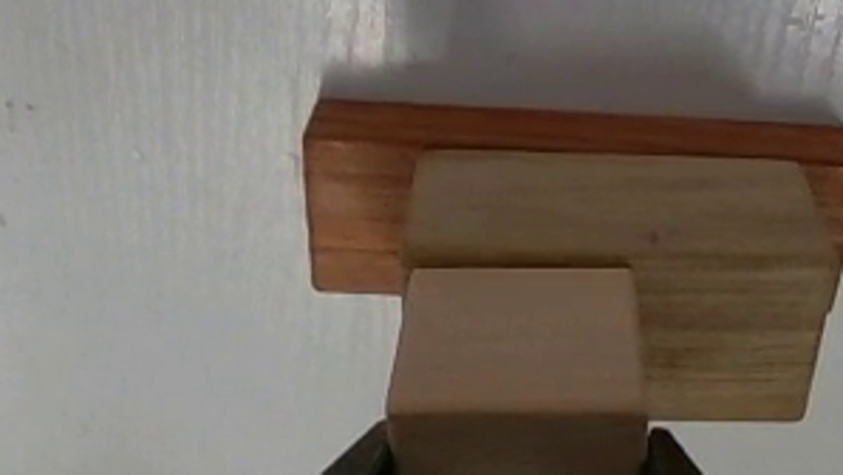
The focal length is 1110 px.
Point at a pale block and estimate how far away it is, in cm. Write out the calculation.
Pixel: (519, 385)
Edge pixels: (388, 425), (646, 425)
Size in the image = 646 - 388 = 258 px
Physical size: about 2.9 cm
Depth = focal length * physical size / size in the image = 1110 * 2.9 / 258 = 12.5 cm
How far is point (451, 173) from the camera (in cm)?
16.6
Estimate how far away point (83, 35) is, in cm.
17.5
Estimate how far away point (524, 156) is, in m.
0.171
